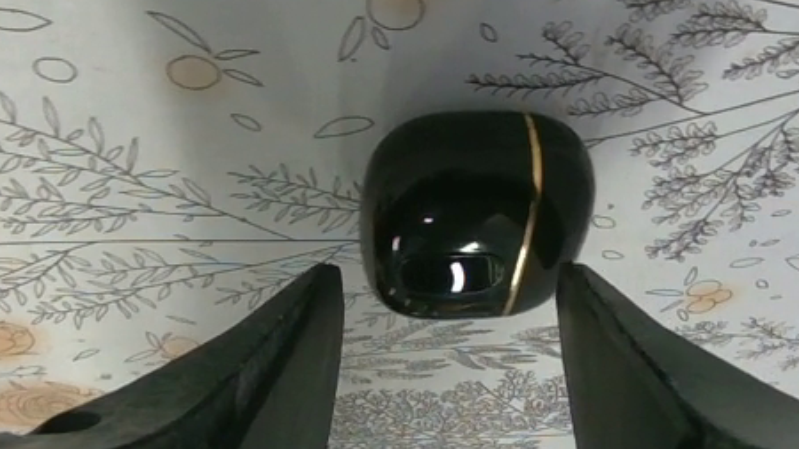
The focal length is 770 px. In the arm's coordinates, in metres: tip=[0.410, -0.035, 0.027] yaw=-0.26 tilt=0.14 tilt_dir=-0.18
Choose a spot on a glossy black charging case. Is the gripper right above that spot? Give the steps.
Glossy black charging case: pixel (480, 176)
Where the gripper would land: (448, 275)
Gap right in the image ≈ 0.007 m
Gap up in the image ≈ 0.020 m
Image right, in the arm's axes = (cos(yaw), sin(yaw)) = (cos(-0.26), sin(-0.26)) = (0.966, -0.257)
Image up, in the arm's axes = (-sin(yaw), cos(yaw)) = (0.257, 0.966)
Move = gap right × image right + gap up × image up = 0.007 × (0.966, -0.257) + 0.020 × (0.257, 0.966) = (0.012, 0.018) m
Target = tip + move = (0.410, -0.035) + (0.012, 0.018) = (0.422, -0.017) m
Distance to move = √(0.012² + 0.018²) = 0.022 m
Lined up (within 0.02 m)? 0.022 ≥ 0.02, so no
